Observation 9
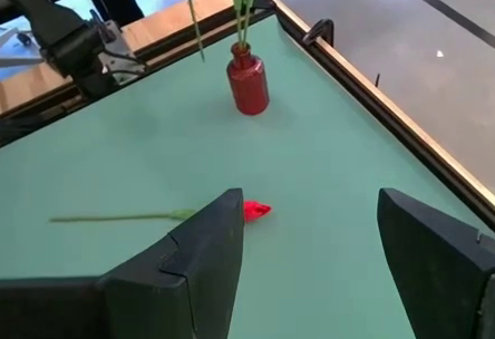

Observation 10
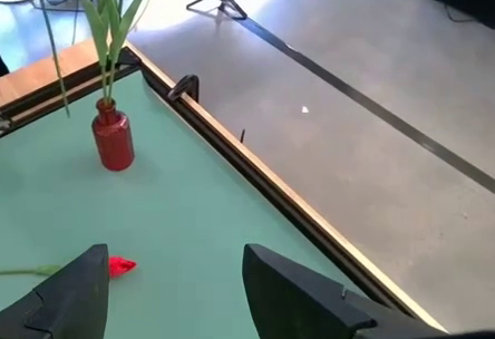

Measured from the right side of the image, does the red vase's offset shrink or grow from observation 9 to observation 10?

grow

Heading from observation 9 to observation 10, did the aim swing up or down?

up

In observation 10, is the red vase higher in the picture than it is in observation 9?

no

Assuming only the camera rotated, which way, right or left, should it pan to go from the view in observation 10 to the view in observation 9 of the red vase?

left

